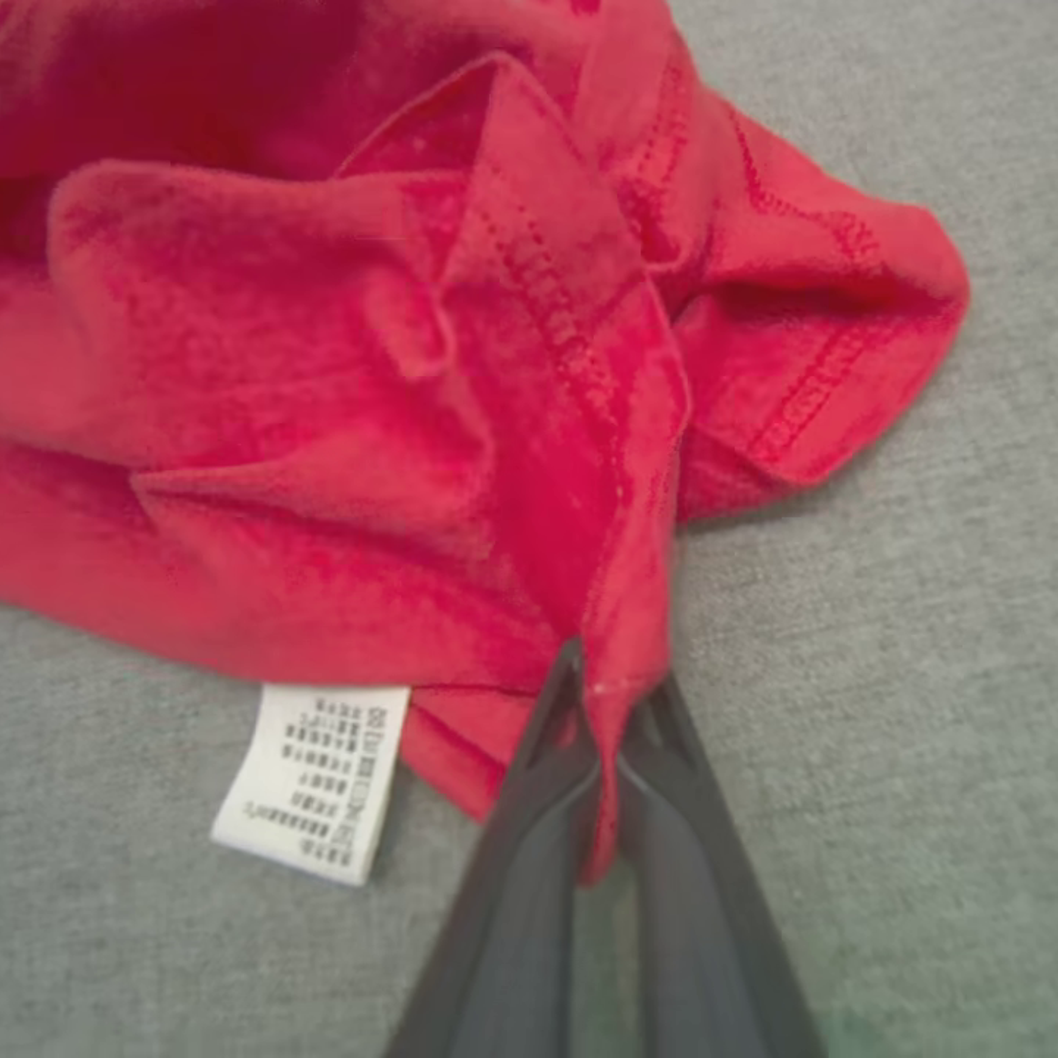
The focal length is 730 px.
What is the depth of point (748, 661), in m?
0.098
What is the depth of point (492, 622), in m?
0.101
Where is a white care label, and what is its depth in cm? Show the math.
Pixel: (313, 782)
Edges: (286, 865), (339, 688)
Size in the image = sqrt((339 - 286)^2 + (865 - 688)^2) = 185 px
Physical size ≈ 2.4 cm
Depth = focal length * physical size / size in the image = 730 * 2.4 / 185 = 9.5 cm
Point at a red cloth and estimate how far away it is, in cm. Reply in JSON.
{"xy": [359, 369], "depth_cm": 10.3}
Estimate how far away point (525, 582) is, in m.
0.099
